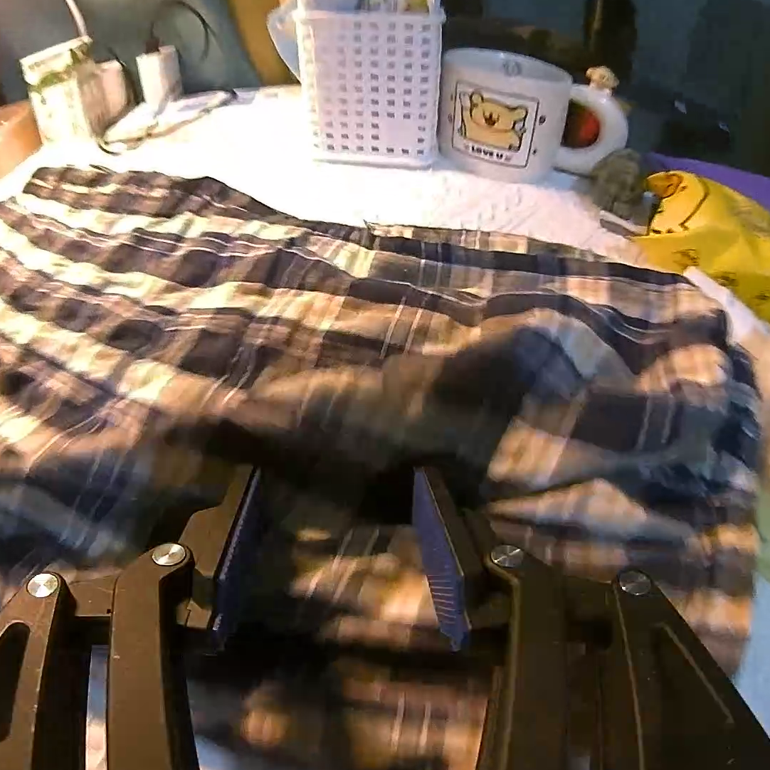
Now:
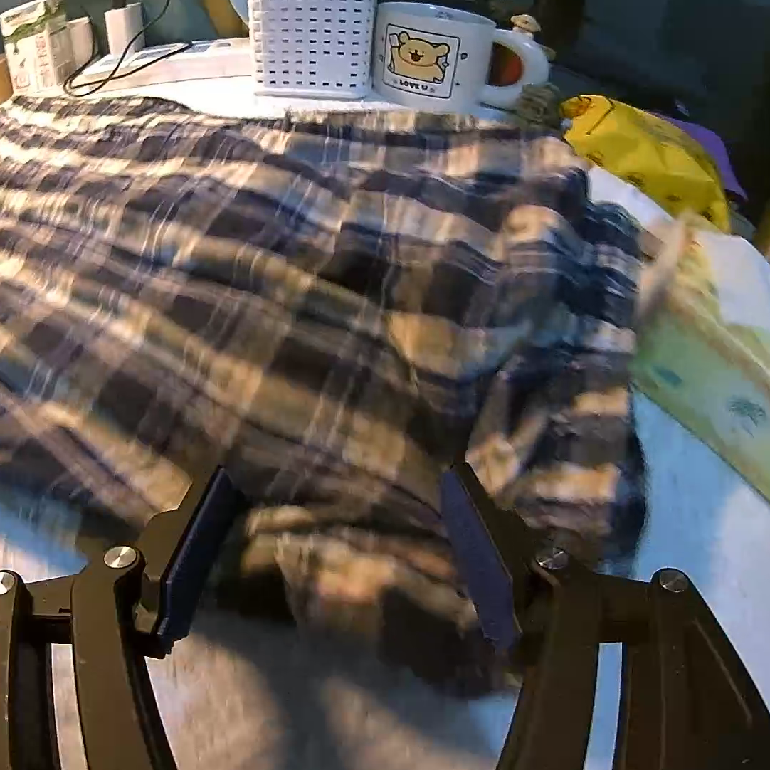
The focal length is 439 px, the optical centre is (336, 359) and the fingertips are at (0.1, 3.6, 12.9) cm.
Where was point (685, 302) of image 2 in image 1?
out of view
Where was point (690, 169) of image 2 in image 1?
out of view
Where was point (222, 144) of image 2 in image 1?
[290, 268]
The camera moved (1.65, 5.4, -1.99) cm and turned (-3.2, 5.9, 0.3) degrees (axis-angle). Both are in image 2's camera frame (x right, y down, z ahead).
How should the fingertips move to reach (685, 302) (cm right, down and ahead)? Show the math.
Match in image 1: out of view, so can't triangulate
Depth by eye ≈ 12.2 cm
Right of the camera ≈ 12.8 cm
Down from the camera ≈ -2.1 cm
From the fingertips = (right, down, depth) − fingertips = (12.8, -2.1, 12.2) − (0.1, 3.6, 12.9) = (12.7, -5.7, -0.7) cm
Between the fingers? no
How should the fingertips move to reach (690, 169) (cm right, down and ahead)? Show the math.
Match in image 1: out of view, so can't triangulate
Depth by eye ≈ 18.3 cm
Right of the camera ≈ 21.6 cm
Down from the camera ≈ -11.6 cm
From the fingertips = (right, down, depth) − fingertips = (21.6, -11.6, 18.3) − (0.1, 3.6, 12.9) = (21.5, -15.2, 5.4) cm
Between the fingers? no
